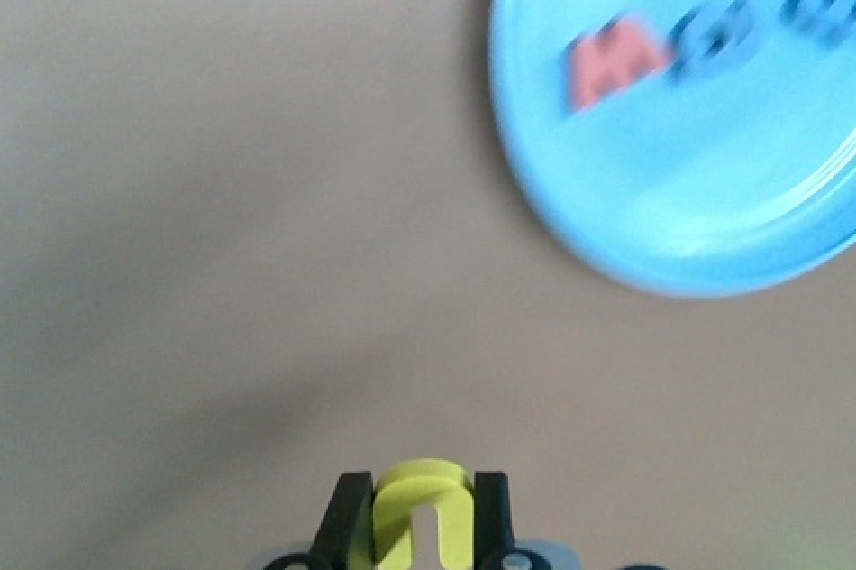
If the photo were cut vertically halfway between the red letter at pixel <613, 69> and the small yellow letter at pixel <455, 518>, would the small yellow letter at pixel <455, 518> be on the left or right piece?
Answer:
left
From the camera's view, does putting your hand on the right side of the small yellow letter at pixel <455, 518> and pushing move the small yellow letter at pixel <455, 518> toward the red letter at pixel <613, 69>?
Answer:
no
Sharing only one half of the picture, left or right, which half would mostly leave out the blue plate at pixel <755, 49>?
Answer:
left
